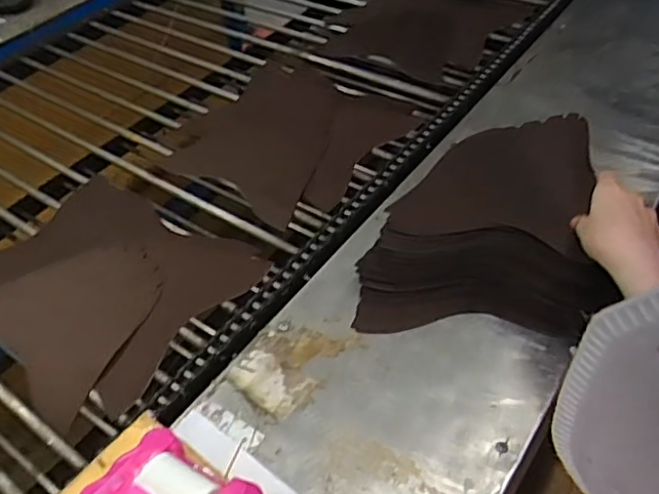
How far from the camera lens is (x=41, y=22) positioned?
1276 mm

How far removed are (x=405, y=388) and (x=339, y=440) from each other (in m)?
0.088

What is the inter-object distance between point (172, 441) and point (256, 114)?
661 mm

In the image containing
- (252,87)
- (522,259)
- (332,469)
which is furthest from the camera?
(252,87)

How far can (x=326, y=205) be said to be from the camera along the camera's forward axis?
95.8cm

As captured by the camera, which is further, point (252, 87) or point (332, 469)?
point (252, 87)

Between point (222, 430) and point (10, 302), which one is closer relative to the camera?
point (222, 430)

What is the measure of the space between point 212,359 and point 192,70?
0.646 metres

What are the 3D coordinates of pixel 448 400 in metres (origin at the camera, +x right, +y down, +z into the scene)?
(0.118, 0.153, 0.615)

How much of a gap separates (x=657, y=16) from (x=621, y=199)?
69.1 centimetres

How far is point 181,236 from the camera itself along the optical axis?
2.651 ft

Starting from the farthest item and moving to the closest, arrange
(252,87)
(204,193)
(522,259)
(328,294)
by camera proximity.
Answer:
(252,87), (204,193), (328,294), (522,259)

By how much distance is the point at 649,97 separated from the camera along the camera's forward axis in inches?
36.61

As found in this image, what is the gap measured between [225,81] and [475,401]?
0.730m

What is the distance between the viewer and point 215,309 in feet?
2.392

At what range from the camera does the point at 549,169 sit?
672mm

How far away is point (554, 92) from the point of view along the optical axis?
951 mm

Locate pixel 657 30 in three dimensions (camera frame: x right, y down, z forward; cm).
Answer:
(56.1, -37.2, 105.5)

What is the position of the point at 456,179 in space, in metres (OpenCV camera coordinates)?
(0.145, -0.077, 0.705)

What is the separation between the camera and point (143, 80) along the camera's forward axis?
1.099m

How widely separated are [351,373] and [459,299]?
14.4 centimetres

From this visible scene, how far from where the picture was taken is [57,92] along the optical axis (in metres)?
1.090

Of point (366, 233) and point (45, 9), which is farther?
point (45, 9)
